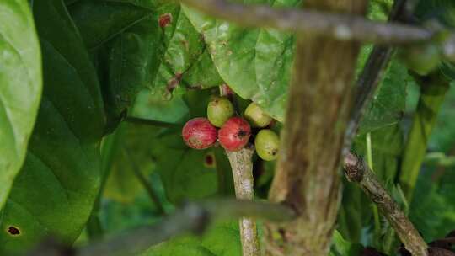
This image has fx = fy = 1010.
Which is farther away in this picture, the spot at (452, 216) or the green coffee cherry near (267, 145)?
My answer is the spot at (452, 216).
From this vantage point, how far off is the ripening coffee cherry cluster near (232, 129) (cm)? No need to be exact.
Estimated at 40 cm.
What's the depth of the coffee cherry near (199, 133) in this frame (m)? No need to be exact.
The coffee cherry near (199, 133) sits about 0.42 m away.
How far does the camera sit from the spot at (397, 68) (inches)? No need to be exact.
17 in.
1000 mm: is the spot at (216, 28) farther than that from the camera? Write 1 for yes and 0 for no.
0
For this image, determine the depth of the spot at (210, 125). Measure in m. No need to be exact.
Close to 0.42 m.
